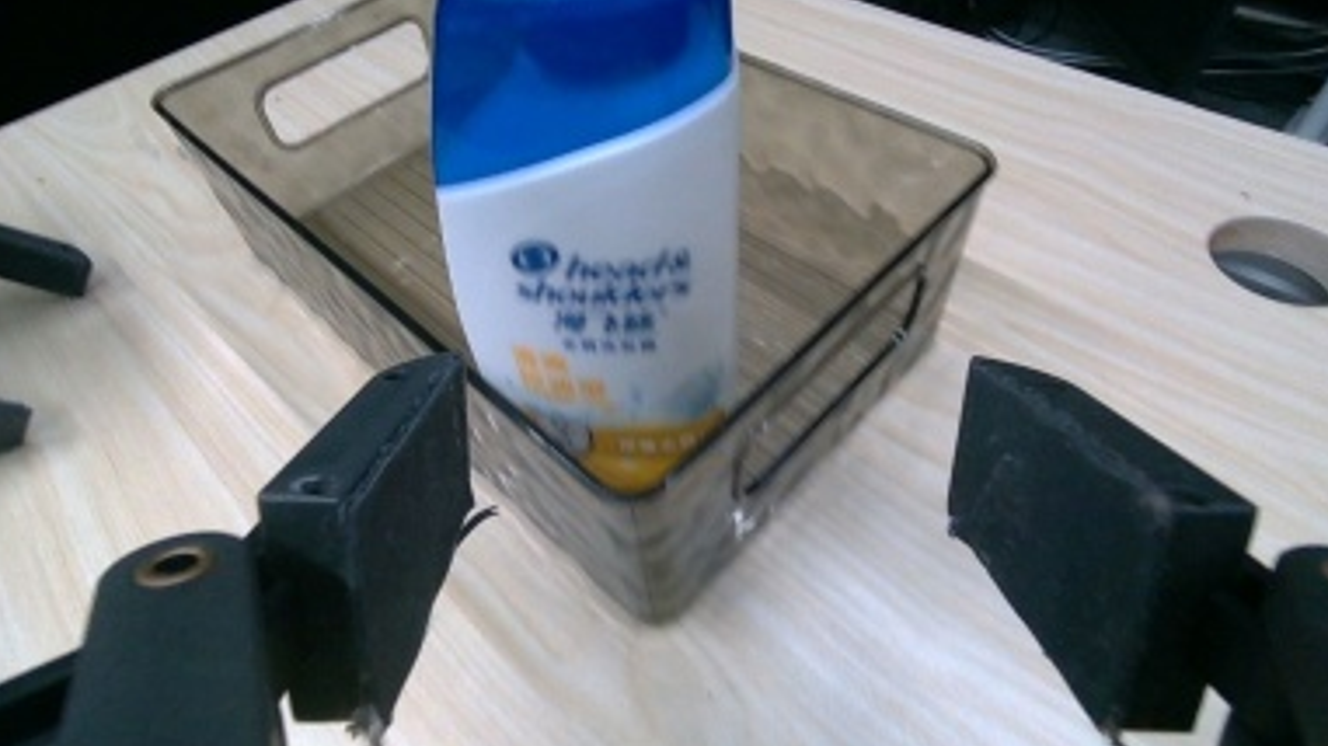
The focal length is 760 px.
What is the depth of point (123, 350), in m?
0.31
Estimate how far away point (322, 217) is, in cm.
34.9
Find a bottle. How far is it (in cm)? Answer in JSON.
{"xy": [583, 50], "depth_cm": 11.2}
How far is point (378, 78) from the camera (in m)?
0.43
